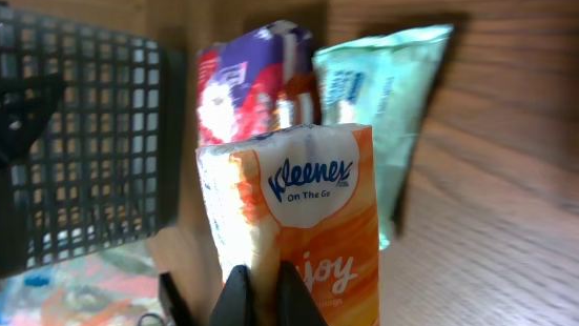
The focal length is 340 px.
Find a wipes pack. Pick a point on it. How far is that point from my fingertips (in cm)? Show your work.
Where the fingertips would meet: at (255, 292), depth ≈ 9.5 cm
Wipes pack: at (288, 188), depth ≈ 9.1 cm
Forward = object depth - fingertip depth = 9.1 - 9.5 = -0.4 cm
Right of the fingertips ≈ 0.9 cm
Down from the fingertips ≈ -2.9 cm
Total distance = √(forward² + right² + down²) = √((-0.4)² + 0.9² + (-2.9)²) = 3.1 cm
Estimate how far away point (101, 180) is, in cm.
52.3
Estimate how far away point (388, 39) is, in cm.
17.9
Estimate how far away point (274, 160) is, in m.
0.088
